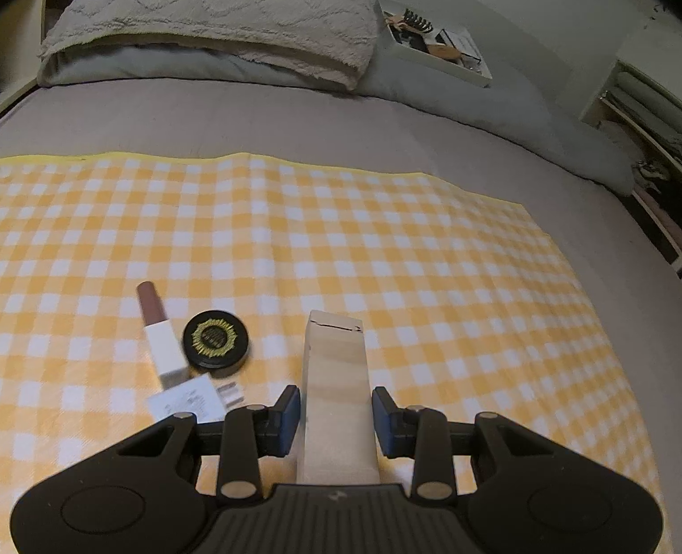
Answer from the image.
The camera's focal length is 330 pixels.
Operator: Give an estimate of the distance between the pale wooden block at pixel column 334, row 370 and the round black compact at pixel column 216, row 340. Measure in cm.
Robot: 11.1
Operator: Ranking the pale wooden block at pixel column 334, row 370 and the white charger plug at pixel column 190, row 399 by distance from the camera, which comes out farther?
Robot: white charger plug
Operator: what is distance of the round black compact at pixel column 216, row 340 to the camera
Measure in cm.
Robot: 22.2
